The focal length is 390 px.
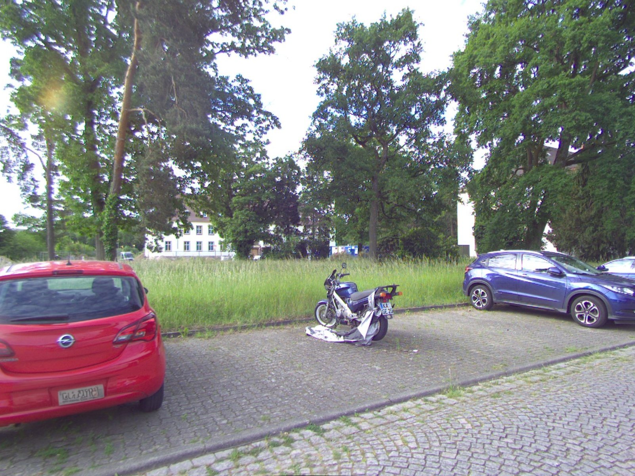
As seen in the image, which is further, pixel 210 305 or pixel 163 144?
pixel 163 144

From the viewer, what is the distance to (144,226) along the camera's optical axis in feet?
68.6

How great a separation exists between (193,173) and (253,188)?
26.8 metres

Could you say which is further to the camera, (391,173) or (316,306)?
(391,173)

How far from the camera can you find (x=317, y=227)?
5122 cm

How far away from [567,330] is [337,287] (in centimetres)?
456

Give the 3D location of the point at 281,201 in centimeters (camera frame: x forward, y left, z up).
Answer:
(5201, 472, 467)

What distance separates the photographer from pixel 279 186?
52.8 meters

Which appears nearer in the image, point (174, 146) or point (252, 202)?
point (174, 146)

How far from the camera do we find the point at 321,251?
50.1 meters

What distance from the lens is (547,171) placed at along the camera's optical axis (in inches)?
1014

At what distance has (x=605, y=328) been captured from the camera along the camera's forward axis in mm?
7904

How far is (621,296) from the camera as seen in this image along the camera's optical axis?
8.03 metres

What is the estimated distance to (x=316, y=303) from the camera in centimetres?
813

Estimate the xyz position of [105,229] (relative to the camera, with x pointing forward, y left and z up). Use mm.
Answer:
(23405, 12782, 457)

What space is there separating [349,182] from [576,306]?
19502 mm

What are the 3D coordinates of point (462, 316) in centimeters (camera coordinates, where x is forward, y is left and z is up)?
(925, -342, -178)

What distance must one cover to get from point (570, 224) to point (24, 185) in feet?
194

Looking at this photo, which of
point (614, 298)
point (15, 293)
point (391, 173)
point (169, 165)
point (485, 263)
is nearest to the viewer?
point (15, 293)

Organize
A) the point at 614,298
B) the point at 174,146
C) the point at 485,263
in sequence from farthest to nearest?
the point at 174,146 → the point at 485,263 → the point at 614,298

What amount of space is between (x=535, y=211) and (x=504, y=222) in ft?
6.56

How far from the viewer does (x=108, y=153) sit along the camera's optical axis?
2340 centimetres

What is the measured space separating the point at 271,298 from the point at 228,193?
48577mm
